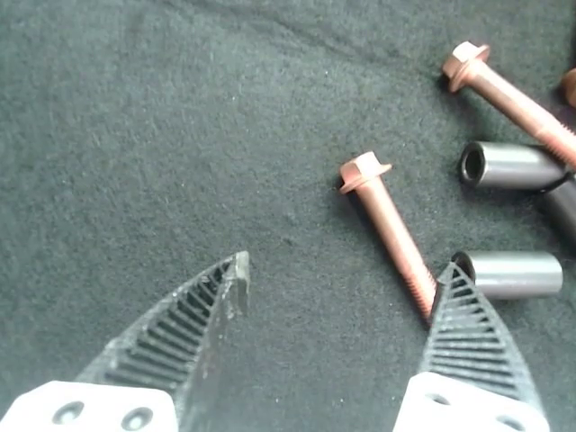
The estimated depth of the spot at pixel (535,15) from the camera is 188 millimeters.
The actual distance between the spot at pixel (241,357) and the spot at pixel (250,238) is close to 43 millimeters.
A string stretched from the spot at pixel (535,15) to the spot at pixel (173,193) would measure 182 millimeters.
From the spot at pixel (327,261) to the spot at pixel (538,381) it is 94 millimeters.
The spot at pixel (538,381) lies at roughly 157 millimeters from the camera.
